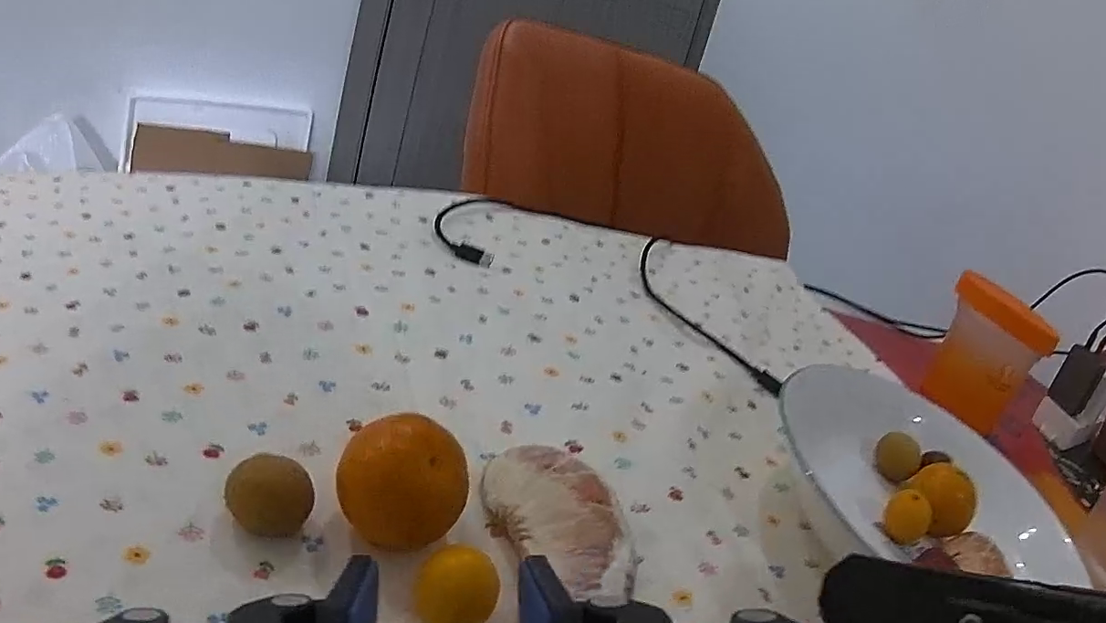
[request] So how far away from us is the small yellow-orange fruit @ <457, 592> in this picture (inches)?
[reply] Around 7.2 inches.
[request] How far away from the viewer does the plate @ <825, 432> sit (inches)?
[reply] Close to 12.1 inches.
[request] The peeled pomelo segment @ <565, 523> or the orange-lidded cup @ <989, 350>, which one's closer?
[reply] That would be the peeled pomelo segment.
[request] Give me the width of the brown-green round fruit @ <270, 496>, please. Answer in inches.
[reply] 1.1 inches wide.
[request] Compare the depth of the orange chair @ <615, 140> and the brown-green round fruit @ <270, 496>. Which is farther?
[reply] The orange chair, it's more distant.
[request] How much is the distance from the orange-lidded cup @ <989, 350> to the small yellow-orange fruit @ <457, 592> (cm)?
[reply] Close to 47.3 centimetres.
